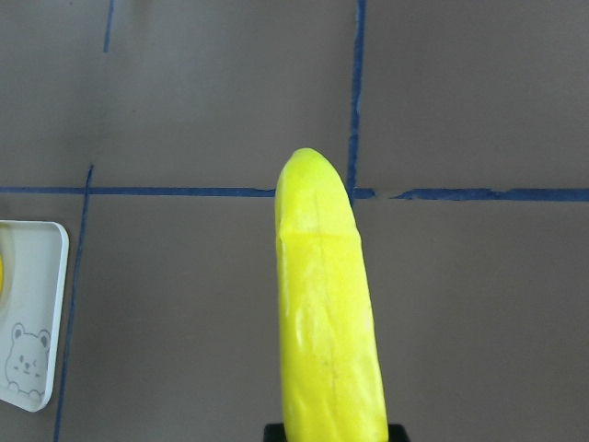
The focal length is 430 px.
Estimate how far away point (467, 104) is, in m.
0.372
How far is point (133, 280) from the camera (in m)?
0.542
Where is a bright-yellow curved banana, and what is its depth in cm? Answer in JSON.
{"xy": [329, 370], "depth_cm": 12.1}
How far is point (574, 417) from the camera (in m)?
0.311
